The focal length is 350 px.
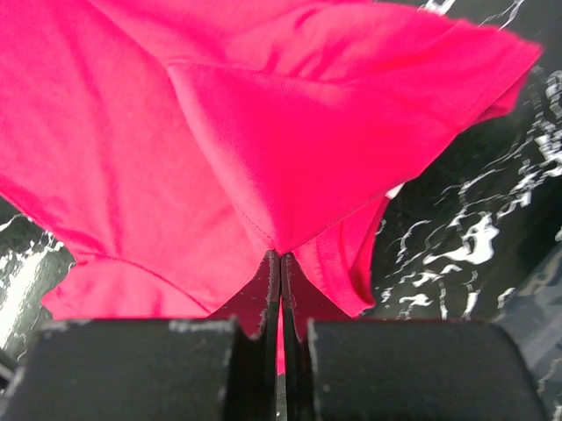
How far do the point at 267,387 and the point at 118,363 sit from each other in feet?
0.116

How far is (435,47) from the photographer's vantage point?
220mm

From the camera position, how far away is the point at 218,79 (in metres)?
0.233

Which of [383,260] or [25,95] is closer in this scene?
[383,260]

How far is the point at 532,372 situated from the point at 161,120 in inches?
14.12

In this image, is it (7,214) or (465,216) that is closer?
(465,216)

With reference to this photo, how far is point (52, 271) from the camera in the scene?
324mm

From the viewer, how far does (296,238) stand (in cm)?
18.3

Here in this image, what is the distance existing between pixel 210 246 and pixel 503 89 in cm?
24.3

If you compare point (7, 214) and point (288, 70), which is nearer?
point (288, 70)

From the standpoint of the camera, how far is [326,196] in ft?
0.641

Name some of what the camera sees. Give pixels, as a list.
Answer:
- hem (349, 213)

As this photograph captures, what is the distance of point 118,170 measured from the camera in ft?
0.962

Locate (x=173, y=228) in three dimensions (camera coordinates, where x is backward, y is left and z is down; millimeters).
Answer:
(-295, 95, 12)

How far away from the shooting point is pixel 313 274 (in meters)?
0.269

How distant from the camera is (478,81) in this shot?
22.1cm

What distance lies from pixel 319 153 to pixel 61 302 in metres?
0.281

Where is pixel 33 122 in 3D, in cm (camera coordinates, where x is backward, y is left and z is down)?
(-29.7, 21.9, -8.1)
